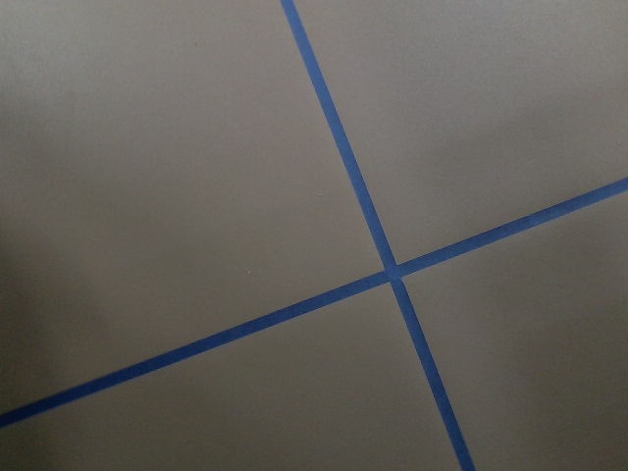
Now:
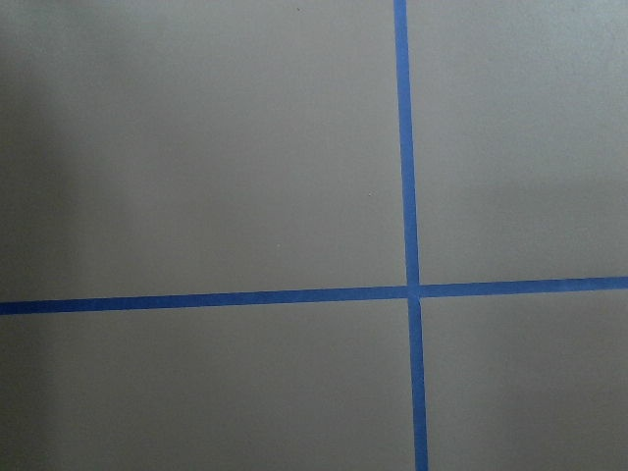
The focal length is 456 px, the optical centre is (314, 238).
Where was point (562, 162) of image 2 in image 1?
[491, 104]
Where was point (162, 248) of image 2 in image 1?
[137, 312]
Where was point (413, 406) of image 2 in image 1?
[430, 384]
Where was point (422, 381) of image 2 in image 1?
[430, 357]
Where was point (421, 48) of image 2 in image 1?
[323, 42]
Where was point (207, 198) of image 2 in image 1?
[165, 249]
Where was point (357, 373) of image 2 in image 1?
[365, 370]
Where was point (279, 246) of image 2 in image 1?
[250, 272]
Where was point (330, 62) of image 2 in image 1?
[242, 82]
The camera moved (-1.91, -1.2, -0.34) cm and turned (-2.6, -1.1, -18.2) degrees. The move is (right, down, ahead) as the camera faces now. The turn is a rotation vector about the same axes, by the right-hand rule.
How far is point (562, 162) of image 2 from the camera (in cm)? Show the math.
Match in image 1: (491, 104)
Lens distortion: small
Without the rotation = (491, 104) rotated by (2.6, 1.1, 18.2) degrees = (540, 145)
Parallax in x = 540 - 562 = -22 px
Pixels from centre = 540 - 314 = 226 px
Depth = (focal length * move right - pixels from centre * move ahead) / parallax = (456 * (-1.91) - 226 * (-0.34)) / (-22) = (-870.96 - (-76.84)) / (-22) = -794.12 / (-22) = 36.1 cm
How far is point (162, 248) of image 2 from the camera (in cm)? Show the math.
Match in image 1: (137, 312)
Lens distortion: small
Without the rotation = (137, 312) rotated by (2.6, 1.1, 18.2) degrees = (137, 234)
Parallax in x = 137 - 162 = -25 px
Pixels from centre = 137 - 314 = -177 px
Depth = (focal length * move right - pixels from centre * move ahead) / parallax = (456 * (-1.91) - (-177) * (-0.34)) / (-25) = (-870.96 - 60.18) / (-25) = -931.14 / (-25) = 37.2 cm
